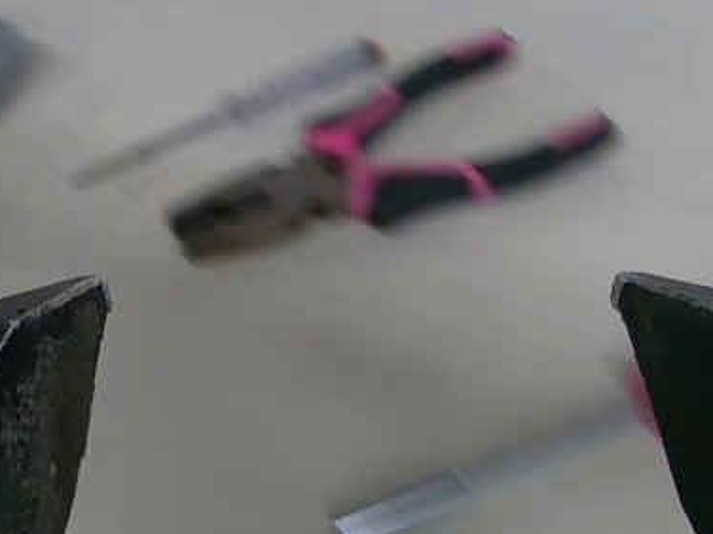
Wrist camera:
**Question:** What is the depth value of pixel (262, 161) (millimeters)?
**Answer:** It's about 266 millimeters away.

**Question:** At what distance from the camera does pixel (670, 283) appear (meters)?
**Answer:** Its depth is about 0.098 meters.

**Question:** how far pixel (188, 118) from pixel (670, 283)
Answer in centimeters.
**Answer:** It comes to 21.8 centimeters.

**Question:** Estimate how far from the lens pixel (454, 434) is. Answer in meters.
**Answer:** Approximately 0.202 meters.

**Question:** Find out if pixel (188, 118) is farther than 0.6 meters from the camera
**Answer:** no

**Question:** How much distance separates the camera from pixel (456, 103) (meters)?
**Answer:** Estimated at 0.291 meters.

